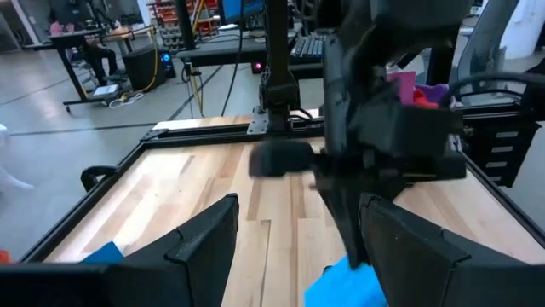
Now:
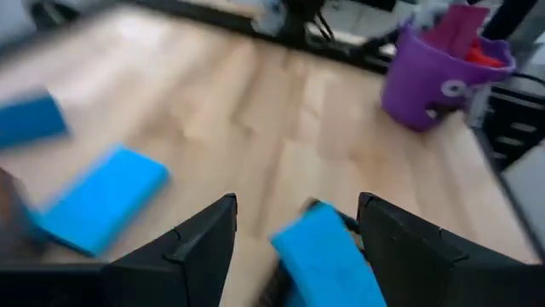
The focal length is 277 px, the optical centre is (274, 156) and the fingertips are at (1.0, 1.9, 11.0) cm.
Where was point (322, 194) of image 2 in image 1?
[337, 254]
